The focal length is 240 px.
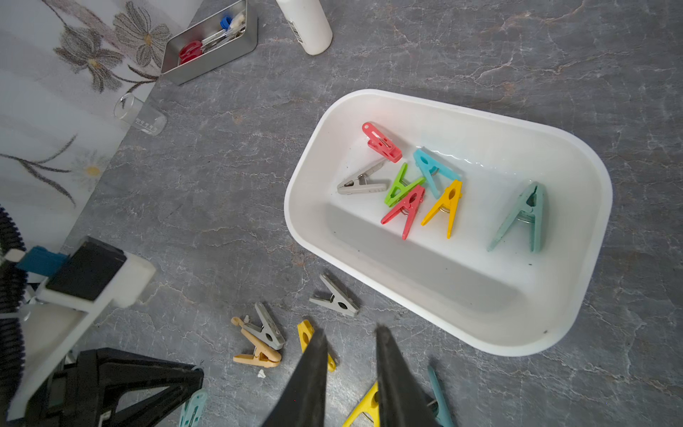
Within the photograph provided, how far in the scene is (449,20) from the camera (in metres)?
0.317

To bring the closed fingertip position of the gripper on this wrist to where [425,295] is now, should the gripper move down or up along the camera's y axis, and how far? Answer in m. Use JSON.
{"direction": "down", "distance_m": 0.028}

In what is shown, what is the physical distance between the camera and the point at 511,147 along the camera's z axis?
21.1 cm

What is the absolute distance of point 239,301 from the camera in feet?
1.018

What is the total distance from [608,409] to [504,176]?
184mm

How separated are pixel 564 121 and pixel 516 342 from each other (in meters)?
0.207

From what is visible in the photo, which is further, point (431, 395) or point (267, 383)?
point (267, 383)

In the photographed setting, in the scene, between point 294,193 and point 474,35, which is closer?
point 294,193

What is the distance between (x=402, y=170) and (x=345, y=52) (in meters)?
0.214

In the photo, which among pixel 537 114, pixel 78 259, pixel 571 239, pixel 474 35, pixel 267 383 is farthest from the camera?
pixel 474 35

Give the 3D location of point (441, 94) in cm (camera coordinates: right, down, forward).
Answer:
(11.5, -12.7, 29.2)

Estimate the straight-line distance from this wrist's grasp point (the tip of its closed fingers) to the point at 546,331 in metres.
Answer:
0.146

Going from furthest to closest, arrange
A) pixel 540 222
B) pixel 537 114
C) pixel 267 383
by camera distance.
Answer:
pixel 267 383 > pixel 537 114 > pixel 540 222

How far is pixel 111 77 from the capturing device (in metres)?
0.500

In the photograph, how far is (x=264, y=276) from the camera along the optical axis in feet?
1.009

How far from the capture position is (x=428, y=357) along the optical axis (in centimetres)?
22.5

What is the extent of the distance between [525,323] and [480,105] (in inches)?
8.24

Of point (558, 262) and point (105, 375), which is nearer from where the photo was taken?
point (105, 375)

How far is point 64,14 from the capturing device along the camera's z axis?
42.9 centimetres

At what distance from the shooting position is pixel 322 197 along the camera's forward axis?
288 millimetres

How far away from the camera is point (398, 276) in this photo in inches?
9.74

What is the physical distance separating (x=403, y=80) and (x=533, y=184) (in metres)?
0.191

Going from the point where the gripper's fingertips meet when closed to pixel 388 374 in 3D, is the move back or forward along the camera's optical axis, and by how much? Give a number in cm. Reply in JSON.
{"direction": "back", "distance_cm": 2.1}

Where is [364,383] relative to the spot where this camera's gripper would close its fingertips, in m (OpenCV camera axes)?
(0.018, 0.111, 0.142)

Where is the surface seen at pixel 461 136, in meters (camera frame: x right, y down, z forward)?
(0.111, -0.063, 0.232)

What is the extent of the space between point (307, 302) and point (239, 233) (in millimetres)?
138

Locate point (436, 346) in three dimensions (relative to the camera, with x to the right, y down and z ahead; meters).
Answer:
(0.085, 0.121, 0.225)
